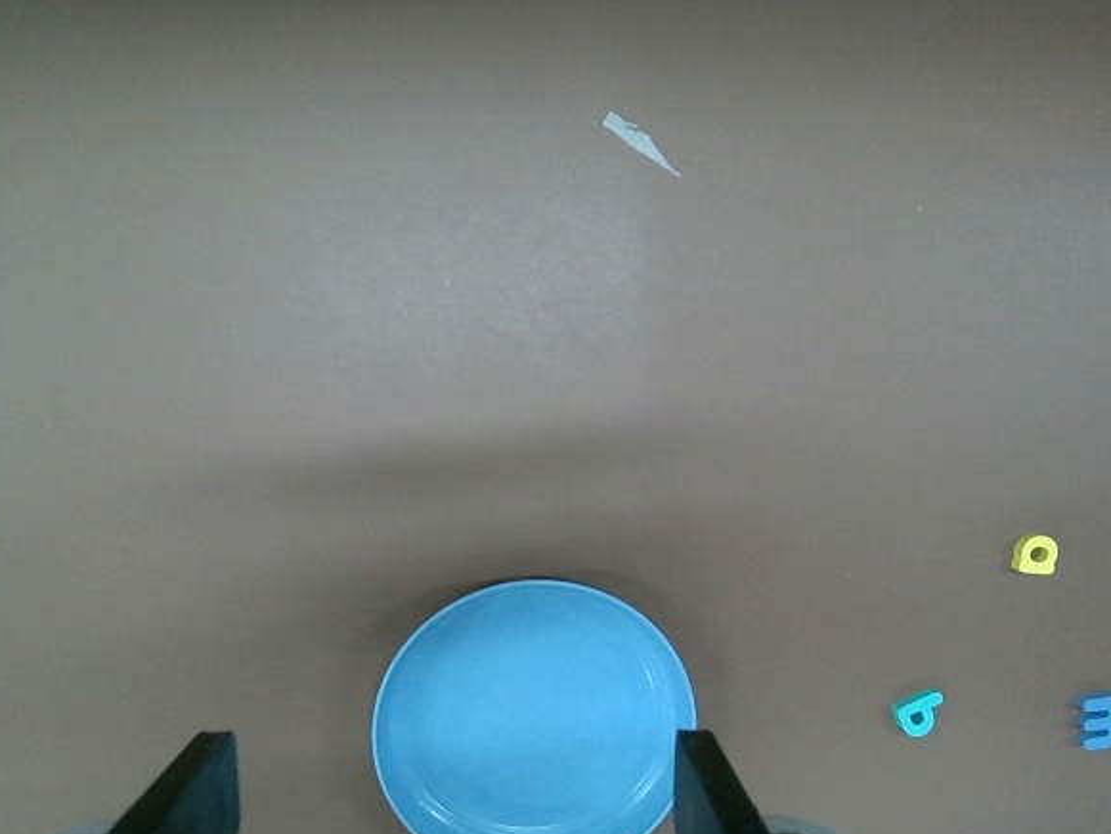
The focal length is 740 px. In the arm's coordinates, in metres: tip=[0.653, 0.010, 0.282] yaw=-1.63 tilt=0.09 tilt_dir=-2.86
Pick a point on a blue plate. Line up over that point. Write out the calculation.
Blue plate: pixel (534, 706)
Where the gripper would land: (472, 487)
Offset right in the image ≈ 0.035 m
Offset up in the image ≈ -0.141 m
Image right, in the arm's axes = (cos(yaw), sin(yaw)) = (cos(-1.63), sin(-1.63)) = (-0.059, -0.998)
Image up, in the arm's axes = (-sin(yaw), cos(yaw)) = (0.998, -0.059)
Move = offset right × image right + offset up × image up = 0.035 × (-0.059, -0.998) + (-0.141) × (0.998, -0.059) = (-0.143, -0.027) m
New position = tip + move = (0.653, 0.010) + (-0.143, -0.027) = (0.510, -0.017) m
Length of the move = √((-0.143)² + (-0.027)²) = 0.146 m
Lined up before moving (within 0.02 m)? 0.146 ≥ 0.02, so no
